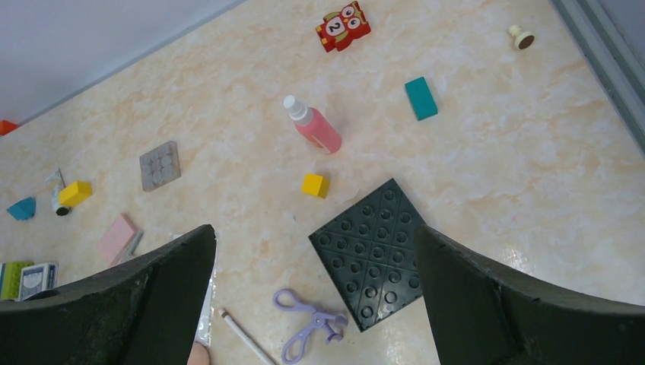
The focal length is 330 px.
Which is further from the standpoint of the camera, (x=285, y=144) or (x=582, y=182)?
(x=285, y=144)

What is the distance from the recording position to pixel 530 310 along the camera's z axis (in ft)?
0.22

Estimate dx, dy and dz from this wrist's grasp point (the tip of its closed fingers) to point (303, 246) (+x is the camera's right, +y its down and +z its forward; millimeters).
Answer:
(-20, 60, 276)

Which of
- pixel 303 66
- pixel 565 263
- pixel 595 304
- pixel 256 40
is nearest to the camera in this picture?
pixel 595 304

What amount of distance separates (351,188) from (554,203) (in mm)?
221

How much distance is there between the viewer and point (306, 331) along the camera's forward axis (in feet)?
1.28

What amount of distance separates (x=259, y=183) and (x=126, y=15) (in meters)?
0.42

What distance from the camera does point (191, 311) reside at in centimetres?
11.9

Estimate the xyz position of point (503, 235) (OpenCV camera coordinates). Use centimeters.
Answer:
(19.2, 5.4, 34.7)

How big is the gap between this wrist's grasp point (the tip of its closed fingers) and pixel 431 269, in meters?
0.05

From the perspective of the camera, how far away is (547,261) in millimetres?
328

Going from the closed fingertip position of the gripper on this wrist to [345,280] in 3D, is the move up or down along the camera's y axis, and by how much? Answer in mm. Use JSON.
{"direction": "down", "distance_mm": 92}

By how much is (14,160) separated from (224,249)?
0.61 m

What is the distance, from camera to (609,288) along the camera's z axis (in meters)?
0.31

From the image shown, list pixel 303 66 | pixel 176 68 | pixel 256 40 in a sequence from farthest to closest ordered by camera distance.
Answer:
pixel 176 68 > pixel 256 40 > pixel 303 66

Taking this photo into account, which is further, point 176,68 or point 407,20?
point 176,68

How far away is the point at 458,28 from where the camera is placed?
42.0 centimetres

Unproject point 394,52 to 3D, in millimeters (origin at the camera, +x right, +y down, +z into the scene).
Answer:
(97, -180, 445)

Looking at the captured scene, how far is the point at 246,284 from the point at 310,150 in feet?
0.66

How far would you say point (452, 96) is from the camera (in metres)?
0.40

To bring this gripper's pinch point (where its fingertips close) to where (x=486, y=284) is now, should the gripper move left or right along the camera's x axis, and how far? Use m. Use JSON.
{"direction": "right", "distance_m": 0.046}

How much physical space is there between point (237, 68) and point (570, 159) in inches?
18.77

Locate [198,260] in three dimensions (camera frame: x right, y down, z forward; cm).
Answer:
(-4.7, 2.9, 12.5)

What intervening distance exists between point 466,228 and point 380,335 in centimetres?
15.3

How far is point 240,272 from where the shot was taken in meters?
0.45

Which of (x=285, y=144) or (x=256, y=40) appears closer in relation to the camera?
(x=285, y=144)

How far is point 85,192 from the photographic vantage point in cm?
58.8
